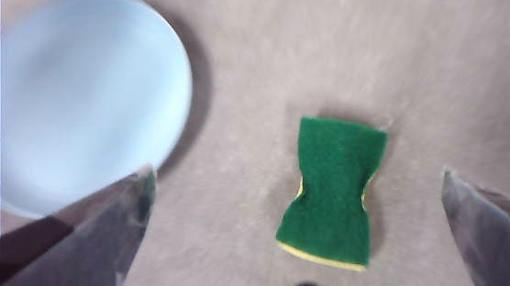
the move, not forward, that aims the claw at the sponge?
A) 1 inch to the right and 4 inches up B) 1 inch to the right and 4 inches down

B) 1 inch to the right and 4 inches down

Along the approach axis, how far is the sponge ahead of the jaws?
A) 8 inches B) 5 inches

B) 5 inches

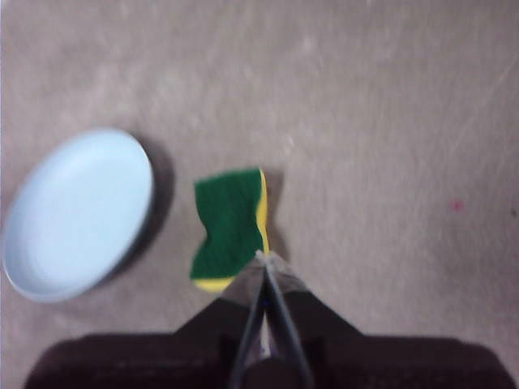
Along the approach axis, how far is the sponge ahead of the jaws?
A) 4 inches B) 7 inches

B) 7 inches

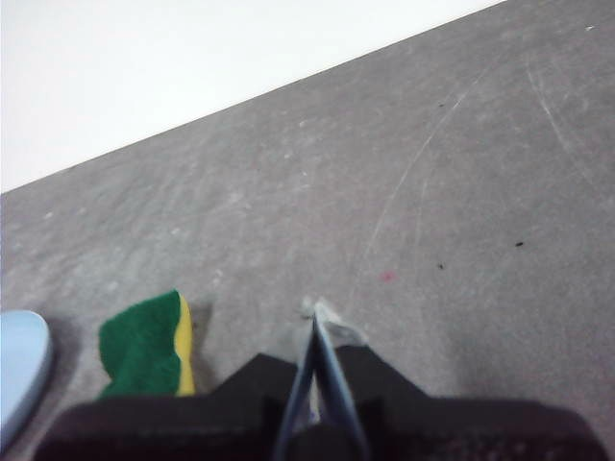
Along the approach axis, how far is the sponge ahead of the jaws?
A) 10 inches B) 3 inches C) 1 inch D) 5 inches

D) 5 inches

